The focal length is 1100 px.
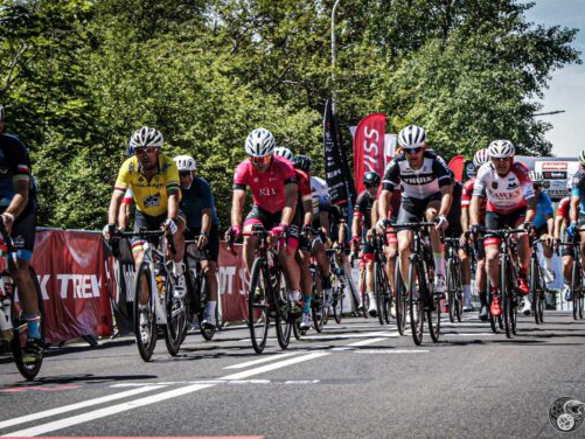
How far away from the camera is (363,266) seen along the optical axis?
19.1 meters

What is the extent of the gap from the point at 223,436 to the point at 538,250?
12922 millimetres

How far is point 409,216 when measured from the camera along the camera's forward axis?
1266cm

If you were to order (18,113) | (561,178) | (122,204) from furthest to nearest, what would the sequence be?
(561,178) > (18,113) > (122,204)

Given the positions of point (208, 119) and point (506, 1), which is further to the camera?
point (506, 1)

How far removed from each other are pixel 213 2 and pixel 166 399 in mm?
42349

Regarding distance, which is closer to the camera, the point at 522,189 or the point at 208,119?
the point at 522,189

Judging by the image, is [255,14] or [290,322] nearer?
[290,322]

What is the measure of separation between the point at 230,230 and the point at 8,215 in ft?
9.54

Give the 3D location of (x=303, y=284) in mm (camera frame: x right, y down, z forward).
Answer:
(124, 765, 12951)

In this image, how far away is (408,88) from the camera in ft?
171

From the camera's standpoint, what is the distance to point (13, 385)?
8570mm

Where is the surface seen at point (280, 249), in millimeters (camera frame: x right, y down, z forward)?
(-125, 319, 11742)

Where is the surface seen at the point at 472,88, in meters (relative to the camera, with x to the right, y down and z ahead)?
(8.37, -6.12, 51.23)

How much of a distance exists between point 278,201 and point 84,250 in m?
3.45

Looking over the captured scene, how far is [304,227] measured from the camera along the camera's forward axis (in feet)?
40.3

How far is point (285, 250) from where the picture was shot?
11751mm

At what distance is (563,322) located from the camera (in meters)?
16.1

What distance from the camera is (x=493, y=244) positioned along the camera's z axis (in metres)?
12.6

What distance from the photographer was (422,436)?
571 centimetres

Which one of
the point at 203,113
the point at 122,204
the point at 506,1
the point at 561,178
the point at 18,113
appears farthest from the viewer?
the point at 506,1

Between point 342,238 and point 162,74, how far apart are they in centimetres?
1606

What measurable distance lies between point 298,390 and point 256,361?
8.11 ft
